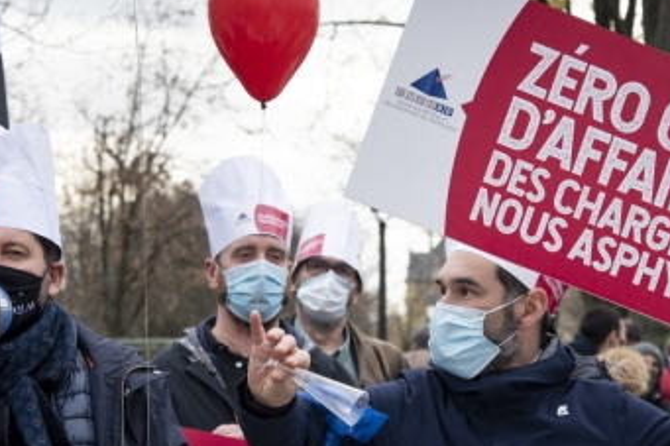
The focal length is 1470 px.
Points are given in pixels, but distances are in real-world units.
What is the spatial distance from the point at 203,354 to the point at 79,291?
32.3 m

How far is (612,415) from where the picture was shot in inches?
146

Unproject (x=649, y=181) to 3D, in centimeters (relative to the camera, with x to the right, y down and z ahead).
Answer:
(77, -10, 361)

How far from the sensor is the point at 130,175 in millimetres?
27695

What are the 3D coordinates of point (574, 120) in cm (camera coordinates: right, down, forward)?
(59, -25, 362)

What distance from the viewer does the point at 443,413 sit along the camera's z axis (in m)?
3.72

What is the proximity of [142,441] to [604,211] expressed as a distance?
1.26 m

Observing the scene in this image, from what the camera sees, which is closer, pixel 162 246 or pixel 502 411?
pixel 502 411

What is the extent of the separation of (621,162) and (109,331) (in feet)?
93.5

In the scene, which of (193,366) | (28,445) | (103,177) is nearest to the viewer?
(28,445)

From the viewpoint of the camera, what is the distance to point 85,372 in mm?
3706

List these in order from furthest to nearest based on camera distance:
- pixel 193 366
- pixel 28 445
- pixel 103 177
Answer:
1. pixel 103 177
2. pixel 193 366
3. pixel 28 445

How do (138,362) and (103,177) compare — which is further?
(103,177)

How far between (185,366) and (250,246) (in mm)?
592

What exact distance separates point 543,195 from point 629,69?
369 mm

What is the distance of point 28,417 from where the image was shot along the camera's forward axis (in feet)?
11.4

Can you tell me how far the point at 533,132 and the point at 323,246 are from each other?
310cm

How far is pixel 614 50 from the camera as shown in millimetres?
3565

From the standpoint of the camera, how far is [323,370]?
16.9ft

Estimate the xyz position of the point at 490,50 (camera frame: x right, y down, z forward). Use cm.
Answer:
(38, -42, 357)

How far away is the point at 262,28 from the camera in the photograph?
16.5ft

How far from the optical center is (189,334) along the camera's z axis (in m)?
5.26
